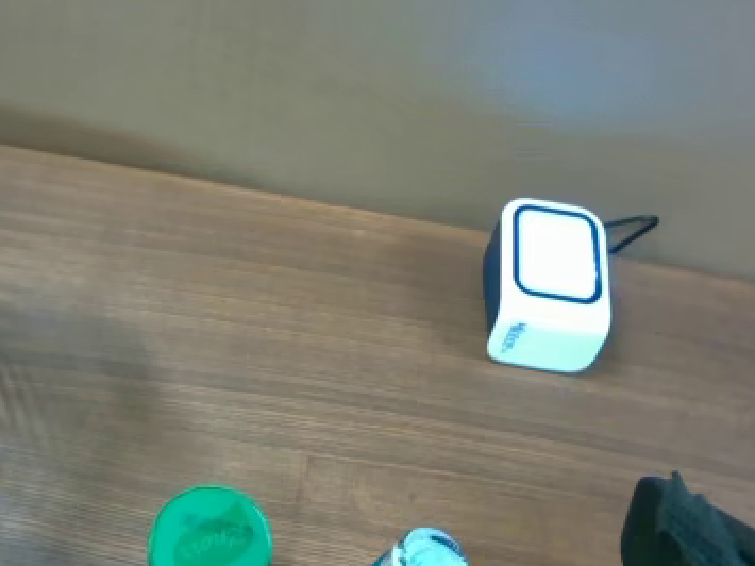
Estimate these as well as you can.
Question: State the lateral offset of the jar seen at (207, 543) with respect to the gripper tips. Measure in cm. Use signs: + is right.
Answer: -4.0

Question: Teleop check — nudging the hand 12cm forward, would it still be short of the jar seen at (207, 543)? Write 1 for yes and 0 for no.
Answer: 1

